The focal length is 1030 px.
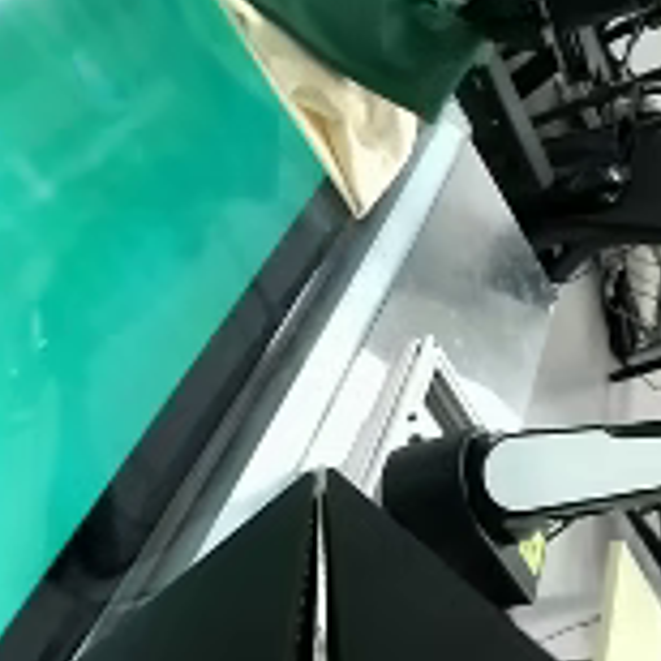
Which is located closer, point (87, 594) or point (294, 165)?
point (87, 594)

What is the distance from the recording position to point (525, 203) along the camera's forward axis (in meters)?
1.713

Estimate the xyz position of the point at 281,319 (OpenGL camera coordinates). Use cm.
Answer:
(-3.7, 0.8, -77.8)

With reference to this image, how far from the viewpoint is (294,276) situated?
31.69 inches

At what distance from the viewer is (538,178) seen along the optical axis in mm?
1593

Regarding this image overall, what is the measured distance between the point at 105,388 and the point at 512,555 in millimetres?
337

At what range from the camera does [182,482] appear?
64.8 centimetres

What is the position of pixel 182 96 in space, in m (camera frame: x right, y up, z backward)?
(-0.106, 0.168, -0.742)

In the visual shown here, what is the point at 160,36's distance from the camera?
73.8 centimetres

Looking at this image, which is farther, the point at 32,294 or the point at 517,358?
the point at 517,358

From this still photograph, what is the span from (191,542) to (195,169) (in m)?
0.266

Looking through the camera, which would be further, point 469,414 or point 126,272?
point 469,414

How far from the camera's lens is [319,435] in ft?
2.524

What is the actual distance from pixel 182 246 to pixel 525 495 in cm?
29.7

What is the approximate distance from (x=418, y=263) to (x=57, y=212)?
0.442 metres

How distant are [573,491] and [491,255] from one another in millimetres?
454

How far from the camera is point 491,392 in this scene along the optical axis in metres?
1.040

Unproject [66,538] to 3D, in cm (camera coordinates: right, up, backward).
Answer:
(-14.4, -11.4, -55.8)

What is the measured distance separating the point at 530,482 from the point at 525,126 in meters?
0.966

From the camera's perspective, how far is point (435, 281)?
1.001 m

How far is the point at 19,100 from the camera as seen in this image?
609mm
